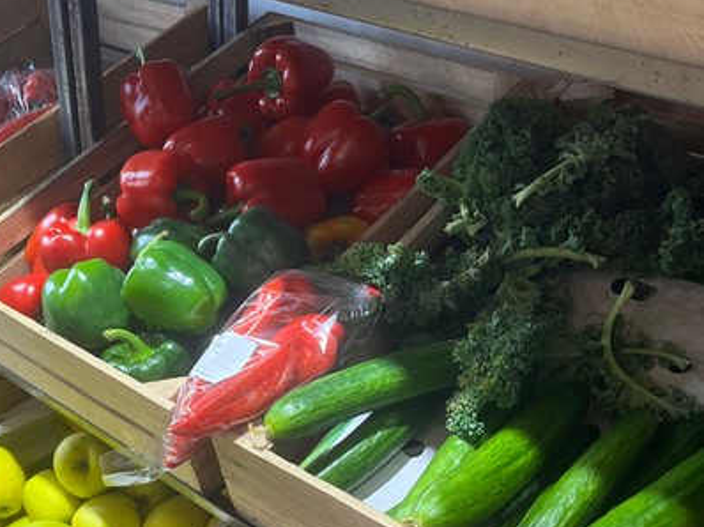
<question>What's the length of the vector from the point at (110, 515) to the point at (692, 322), in millimeters? Roughly is fine. Use a full sentence.</question>
<answer>In the real scene, the point at (110, 515) and the point at (692, 322) are separated by 505 millimeters, point to point.</answer>
<question>Find the real distance, not the image one, between the bunch of curly kale located at (533, 243) and the point at (550, 39). Give it in millimeters. Roughly is fine. Use a full sentence.</question>
<answer>As the crow flies, the bunch of curly kale located at (533, 243) to the point at (550, 39) is 211 millimeters.</answer>
<question>How far does the bunch of curly kale located at (533, 243) lie from the point of view of this shot, in millimeters? Roughly is fine. Use a full sentence.</question>
<answer>The camera sees the bunch of curly kale located at (533, 243) at a depth of 1025 millimeters.</answer>
<question>What's the distance to the point at (110, 515) from the camera position, in millimeters? Roughly is fine. Use a full sentence.</question>
<answer>The distance from the camera to the point at (110, 515) is 1287 millimeters.</answer>
<question>The point at (550, 39) — depth, in millimeters? Roughly is fine. Use a full sentence.</question>
<answer>From where the picture was taken, the point at (550, 39) is about 837 millimeters away.</answer>
<question>Looking at this photo, what's the depth of the point at (692, 322), in millimeters? Roughly is fine. Tell me briefly.</question>
<answer>The point at (692, 322) sits 1009 millimeters from the camera.</answer>
<question>distance camera the point at (474, 244)
Give it in millimeters. Roughly is fine. Use a full sentence.</question>
<answer>The distance between the lens and the point at (474, 244) is 1064 millimeters.</answer>
